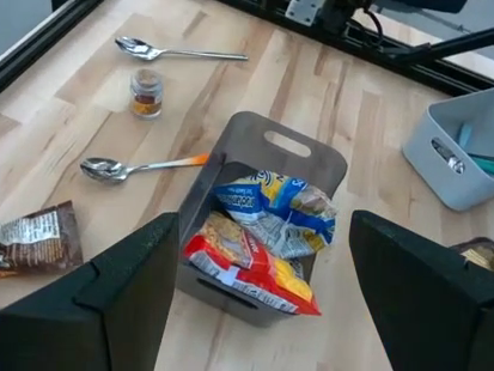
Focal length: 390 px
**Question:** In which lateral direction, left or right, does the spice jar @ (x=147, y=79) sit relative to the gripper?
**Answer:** Left.

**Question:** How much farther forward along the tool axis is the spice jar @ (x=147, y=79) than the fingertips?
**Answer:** 373 millimeters.

